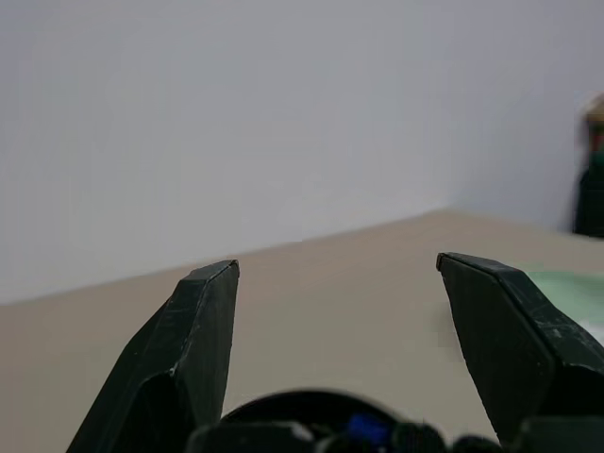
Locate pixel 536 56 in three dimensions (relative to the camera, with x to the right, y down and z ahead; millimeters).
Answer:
(551, -406, 863)

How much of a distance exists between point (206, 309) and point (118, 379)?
0.75 inches

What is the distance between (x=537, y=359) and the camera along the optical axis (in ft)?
0.205

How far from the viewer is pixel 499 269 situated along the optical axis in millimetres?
81

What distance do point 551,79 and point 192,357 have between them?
3.668 ft

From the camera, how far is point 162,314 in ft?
0.227

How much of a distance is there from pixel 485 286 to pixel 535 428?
34 millimetres

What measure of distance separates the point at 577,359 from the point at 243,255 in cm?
57.9

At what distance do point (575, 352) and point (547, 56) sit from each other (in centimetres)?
107.2

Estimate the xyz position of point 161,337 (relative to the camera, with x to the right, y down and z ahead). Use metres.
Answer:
(-0.024, 0.019, 0.064)

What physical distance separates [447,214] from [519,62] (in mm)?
400

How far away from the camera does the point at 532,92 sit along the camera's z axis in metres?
0.888

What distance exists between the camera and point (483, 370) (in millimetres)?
80

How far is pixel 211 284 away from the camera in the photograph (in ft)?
0.259

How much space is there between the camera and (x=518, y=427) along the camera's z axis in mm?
67

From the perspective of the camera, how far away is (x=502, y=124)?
87.9 centimetres

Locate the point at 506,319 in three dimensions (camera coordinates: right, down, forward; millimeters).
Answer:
(39, 18, 71)

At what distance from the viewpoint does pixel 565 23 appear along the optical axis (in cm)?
87.1
